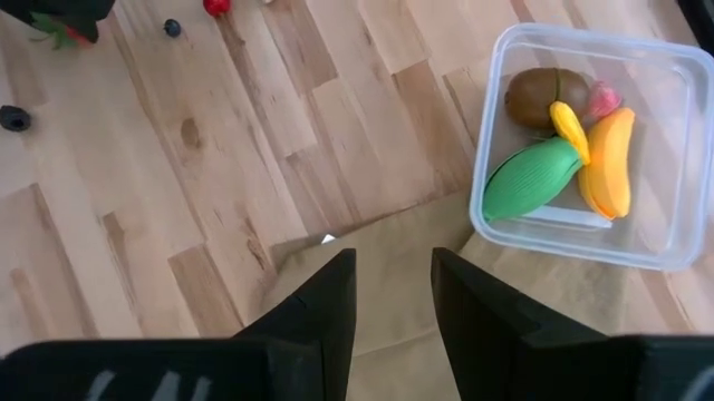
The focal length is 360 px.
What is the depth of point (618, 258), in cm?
27.7
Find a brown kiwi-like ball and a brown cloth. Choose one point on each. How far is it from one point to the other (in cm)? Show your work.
Brown kiwi-like ball: at (541, 85), depth ≈ 29.2 cm
Brown cloth: at (399, 371), depth ≈ 33.3 cm
Offset in the image plane ≈ 27.4 cm
Depth offset = 33.3 − 29.2 = 4.1 cm
Total distance = √(offset in the image plane² + depth offset²) = √(27.4² + 4.1²) = 27.7 cm
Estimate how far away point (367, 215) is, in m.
0.343
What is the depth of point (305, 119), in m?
0.348
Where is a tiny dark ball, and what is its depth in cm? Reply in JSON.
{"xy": [16, 120], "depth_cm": 34.4}
